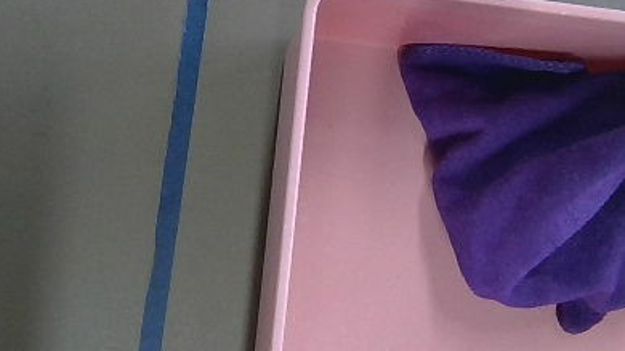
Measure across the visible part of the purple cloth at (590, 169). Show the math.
Physical span ~ 12.6 cm
Endpoints: (576, 333), (599, 74)
Span in the image = sqrt((599 - 576)**2 + (333 - 74)**2) = 260 px
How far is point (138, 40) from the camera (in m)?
0.34
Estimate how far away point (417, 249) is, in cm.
35.1
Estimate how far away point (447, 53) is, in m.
0.34
